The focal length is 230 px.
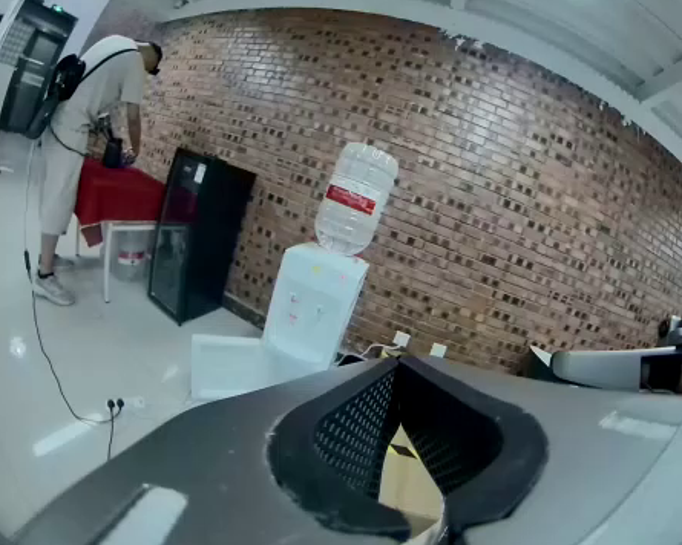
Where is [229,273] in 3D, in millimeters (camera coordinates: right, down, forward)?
(-821, 21, 1692)

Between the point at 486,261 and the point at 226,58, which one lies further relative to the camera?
the point at 226,58

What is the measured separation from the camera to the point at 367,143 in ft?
4.01

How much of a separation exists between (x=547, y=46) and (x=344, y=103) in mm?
1442

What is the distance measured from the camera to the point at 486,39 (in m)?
0.81

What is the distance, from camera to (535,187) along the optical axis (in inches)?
38.31

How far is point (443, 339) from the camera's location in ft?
4.36

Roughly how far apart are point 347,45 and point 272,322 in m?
1.72

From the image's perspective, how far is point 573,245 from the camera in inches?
37.88

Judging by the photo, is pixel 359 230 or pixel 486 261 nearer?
pixel 359 230

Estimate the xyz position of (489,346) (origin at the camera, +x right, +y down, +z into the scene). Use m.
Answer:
(0.899, 0.502, 1.255)

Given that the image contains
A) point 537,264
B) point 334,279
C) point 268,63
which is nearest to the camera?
point 334,279

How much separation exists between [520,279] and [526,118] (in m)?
1.00

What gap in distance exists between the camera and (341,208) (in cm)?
80.7

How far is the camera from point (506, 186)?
3.374 feet

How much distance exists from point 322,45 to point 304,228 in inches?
51.42

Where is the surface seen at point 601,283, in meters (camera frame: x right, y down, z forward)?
(1.654, 0.163, 0.939)

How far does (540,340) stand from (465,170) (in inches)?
47.19

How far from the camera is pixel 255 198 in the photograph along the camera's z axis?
59.81 inches

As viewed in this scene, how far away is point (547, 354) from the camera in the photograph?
1071 millimetres

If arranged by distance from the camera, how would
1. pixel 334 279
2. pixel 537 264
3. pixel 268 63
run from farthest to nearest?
1. pixel 268 63
2. pixel 537 264
3. pixel 334 279

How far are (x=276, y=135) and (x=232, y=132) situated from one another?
411 mm

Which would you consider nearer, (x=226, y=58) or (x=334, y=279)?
(x=334, y=279)
